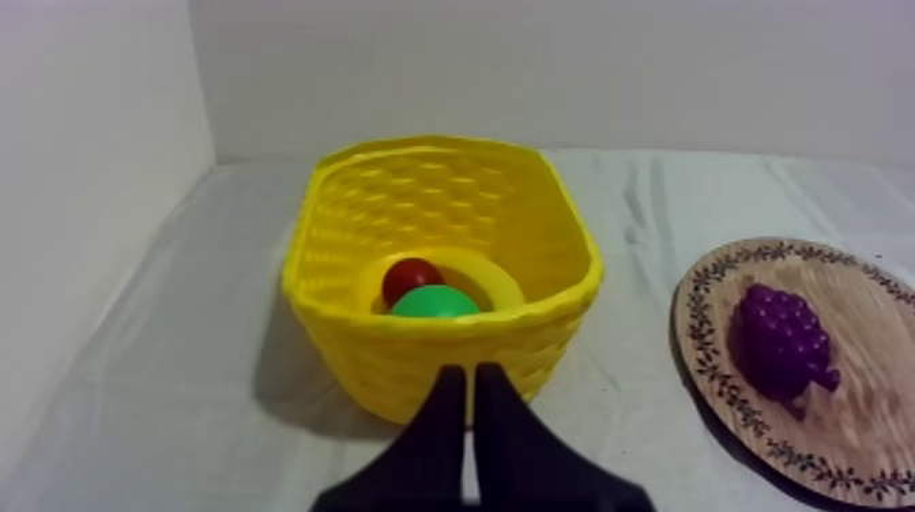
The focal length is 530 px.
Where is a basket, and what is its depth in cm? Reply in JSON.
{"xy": [430, 196], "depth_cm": 46.6}
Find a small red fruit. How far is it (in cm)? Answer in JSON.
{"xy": [411, 273], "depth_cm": 40.3}
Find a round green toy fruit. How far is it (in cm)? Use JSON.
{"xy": [436, 301], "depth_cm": 34.2}
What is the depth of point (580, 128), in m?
0.682
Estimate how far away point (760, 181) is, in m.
0.605
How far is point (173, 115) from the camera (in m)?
0.592
